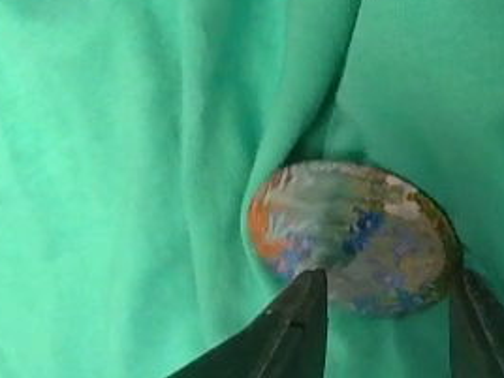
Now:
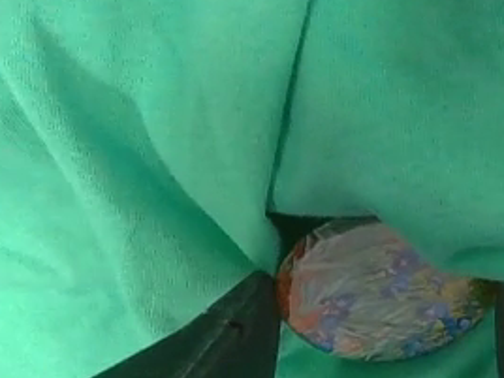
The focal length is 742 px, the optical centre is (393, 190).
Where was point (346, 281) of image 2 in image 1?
moved
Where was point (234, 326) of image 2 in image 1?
on the gripper
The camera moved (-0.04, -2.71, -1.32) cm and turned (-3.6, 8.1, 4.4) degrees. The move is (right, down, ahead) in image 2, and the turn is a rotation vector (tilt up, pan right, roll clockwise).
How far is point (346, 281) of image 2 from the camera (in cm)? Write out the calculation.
In image 1: it moved, so can't triangulate
Estimated depth ≈ 13.5 cm
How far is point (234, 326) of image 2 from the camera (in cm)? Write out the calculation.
In image 1: it moves with the camera, so can't triangulate
Estimated depth ≈ 11.1 cm
